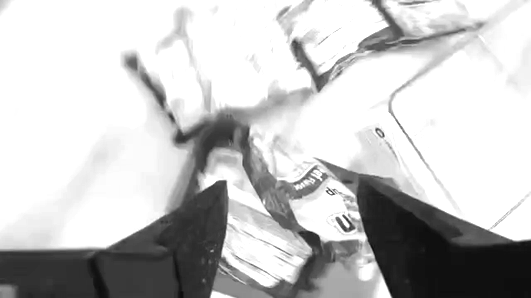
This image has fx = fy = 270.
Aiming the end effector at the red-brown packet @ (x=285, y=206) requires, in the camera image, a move down.
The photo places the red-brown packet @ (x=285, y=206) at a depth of twenty-one centimetres.
